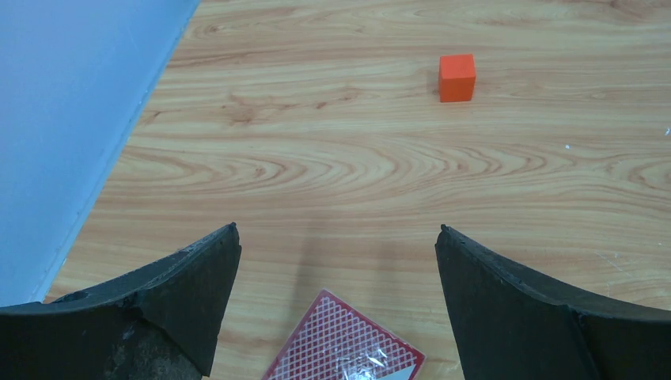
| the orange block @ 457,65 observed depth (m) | 0.253 |
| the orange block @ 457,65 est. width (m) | 0.025 |
